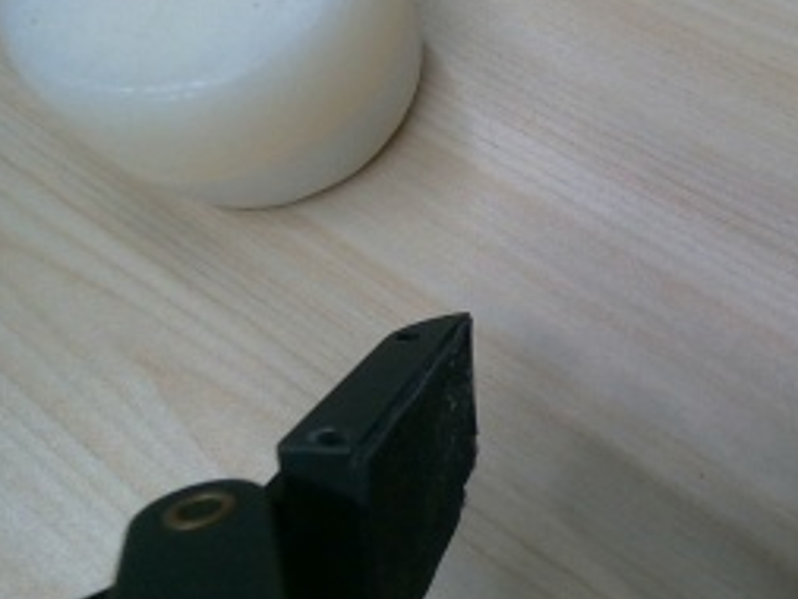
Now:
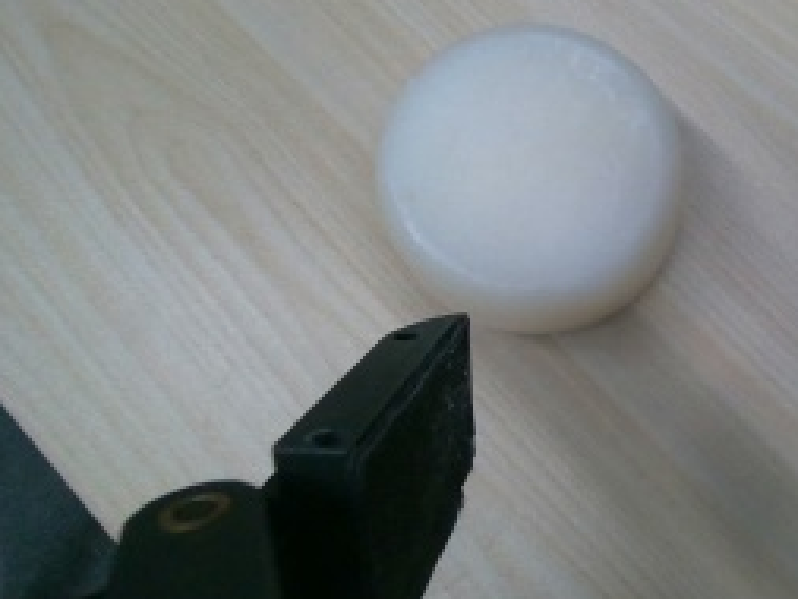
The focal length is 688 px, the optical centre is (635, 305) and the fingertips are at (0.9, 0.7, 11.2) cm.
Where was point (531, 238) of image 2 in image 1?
[186, 29]
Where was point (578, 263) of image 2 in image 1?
[246, 43]
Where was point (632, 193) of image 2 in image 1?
out of view
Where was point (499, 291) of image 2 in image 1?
[156, 100]
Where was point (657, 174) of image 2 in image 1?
out of view
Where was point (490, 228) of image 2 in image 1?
[134, 30]
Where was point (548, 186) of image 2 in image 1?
out of view
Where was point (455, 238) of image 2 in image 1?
[90, 54]
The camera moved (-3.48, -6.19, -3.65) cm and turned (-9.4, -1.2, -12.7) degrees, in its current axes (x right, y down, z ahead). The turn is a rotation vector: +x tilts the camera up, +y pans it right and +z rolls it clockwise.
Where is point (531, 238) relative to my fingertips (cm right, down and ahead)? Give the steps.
Same point in image 1: (186, 29)
Lens distortion: small
With the camera's turn undone = (186, 29) rotated by (9.4, 1.2, 12.7) degrees = (254, -209)
Parallax in y = -209 - 238 = -447 px
Pixels from centre = -209 - 305 = -514 px
Depth = (focal length * move down - pixels from centre * move ahead) / parallax = (688 * (-6.19) - (-514) * (-3.65)) / (-447) = (-4258.72 - 1876.1) / (-447) = -6134.82 / (-447) = 13.7 cm
Right of the camera = (x - centre x) * depth / focal length = (531 - 635) * 13.7 / 688 = -2.1 cm
Down from the camera = (y - centre y) * depth / focal length = (238 - 305) * 13.7 / 688 = -1.3 cm
From the fingertips = (right, down, depth) - fingertips = (-2.1, -1.3, 13.7) - (0.9, 0.7, 11.2) = (-3.0, -2.0, 2.5) cm
Between the fingers? no
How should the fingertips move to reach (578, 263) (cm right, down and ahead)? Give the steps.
Same point in image 1: (246, 43)
Lens distortion: small
With the camera's turn undone = (246, 43) rotated by (9.4, 1.2, 12.7) degrees = (315, -179)
Parallax in y = -179 - 263 = -442 px
Pixels from centre = -179 - 305 = -484 px
Depth = (focal length * move down - pixels from centre * move ahead) / parallax = (688 * (-6.19) - (-484) * (-3.65)) / (-442) = (-4258.72 - 1766.6) / (-442) = -6025.32 / (-442) = 13.6 cm
Right of the camera = (x - centre x) * depth / focal length = (578 - 635) * 13.6 / 688 = -1.1 cm
Down from the camera = (y - centre y) * depth / focal length = (263 - 305) * 13.6 / 688 = -0.8 cm
From the fingertips = (right, down, depth) - fingertips = (-1.1, -0.8, 13.6) - (0.9, 0.7, 11.2) = (-2.0, -1.5, 2.4) cm
Between the fingers? no
